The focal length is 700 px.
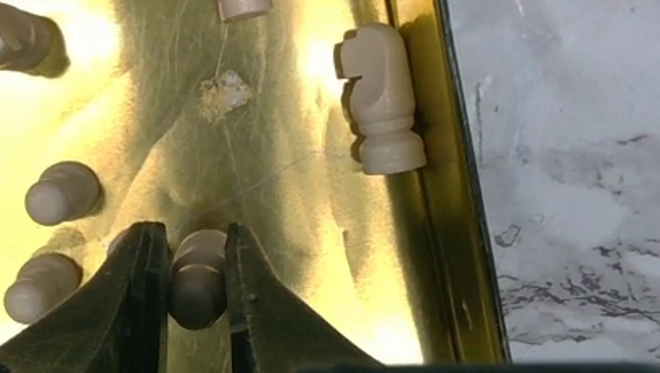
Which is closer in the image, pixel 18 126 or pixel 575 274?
pixel 18 126

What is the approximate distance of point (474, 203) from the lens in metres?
0.151

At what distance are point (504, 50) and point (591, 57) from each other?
0.081ft

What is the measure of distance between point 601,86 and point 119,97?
135 mm

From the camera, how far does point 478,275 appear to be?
0.158 meters

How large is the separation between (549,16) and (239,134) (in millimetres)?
93

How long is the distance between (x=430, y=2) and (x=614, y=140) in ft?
0.289

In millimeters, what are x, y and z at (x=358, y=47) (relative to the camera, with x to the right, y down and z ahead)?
(7, -36, 181)

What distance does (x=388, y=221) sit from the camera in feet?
0.659

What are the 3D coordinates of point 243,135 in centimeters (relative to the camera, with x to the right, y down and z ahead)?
(-2.4, -1.4, 19.2)

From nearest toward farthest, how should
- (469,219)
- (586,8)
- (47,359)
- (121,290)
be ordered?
1. (47,359)
2. (121,290)
3. (469,219)
4. (586,8)

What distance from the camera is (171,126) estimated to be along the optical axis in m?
0.189

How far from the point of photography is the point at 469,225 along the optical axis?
0.158 metres

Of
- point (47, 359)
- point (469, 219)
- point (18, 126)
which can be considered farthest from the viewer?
point (18, 126)

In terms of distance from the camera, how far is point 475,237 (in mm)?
156

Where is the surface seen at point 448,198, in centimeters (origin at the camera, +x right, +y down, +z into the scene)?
(2.8, 0.3, 17.5)

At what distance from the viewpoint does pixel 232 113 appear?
191 millimetres

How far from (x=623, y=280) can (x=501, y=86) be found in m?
0.067

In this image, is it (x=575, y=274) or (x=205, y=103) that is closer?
(x=205, y=103)

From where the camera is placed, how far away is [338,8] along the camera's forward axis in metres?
0.191

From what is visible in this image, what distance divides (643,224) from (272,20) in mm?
121

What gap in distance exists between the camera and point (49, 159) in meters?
0.185
